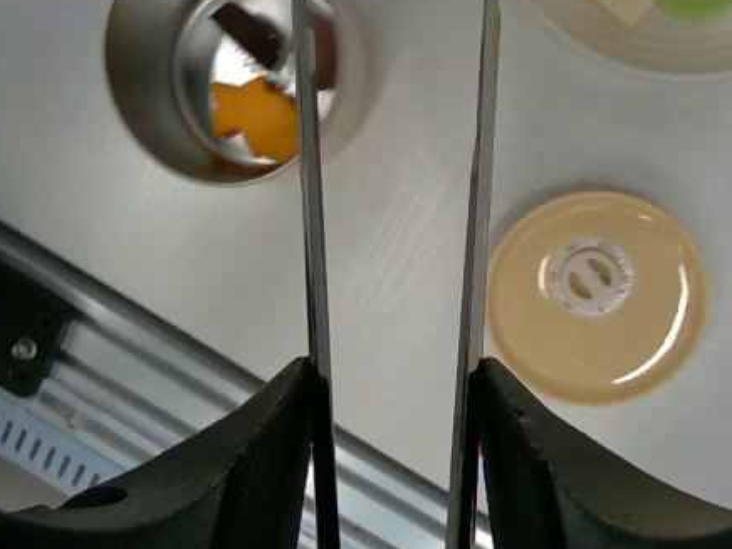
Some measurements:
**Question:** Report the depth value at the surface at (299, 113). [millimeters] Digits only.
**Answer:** 339

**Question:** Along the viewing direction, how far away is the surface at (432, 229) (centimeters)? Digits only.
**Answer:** 35.7

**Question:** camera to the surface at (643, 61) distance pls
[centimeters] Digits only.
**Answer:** 30.7

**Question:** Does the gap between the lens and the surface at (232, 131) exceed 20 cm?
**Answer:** Yes.

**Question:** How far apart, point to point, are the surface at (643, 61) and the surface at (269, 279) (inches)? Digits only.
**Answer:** 9.0

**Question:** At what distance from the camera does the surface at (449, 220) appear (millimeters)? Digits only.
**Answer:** 354

